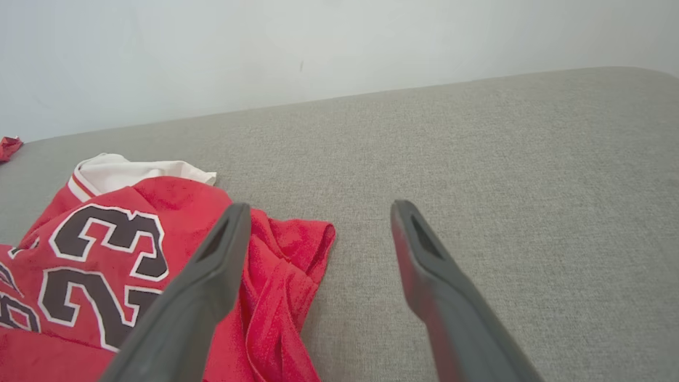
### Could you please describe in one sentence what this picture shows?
A crumpled sports jersey with white-edged black lettering or numbers lies on a grey textured surface in front of a pale wall, with two dark gripper fingers reaching in from the bottom.

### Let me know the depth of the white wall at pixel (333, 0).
The z-distance from the camera to the white wall at pixel (333, 0) is 55.5 centimeters.

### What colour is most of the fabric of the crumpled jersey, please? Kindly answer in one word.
Red

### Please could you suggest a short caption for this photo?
Gripper above a crumpled jersey

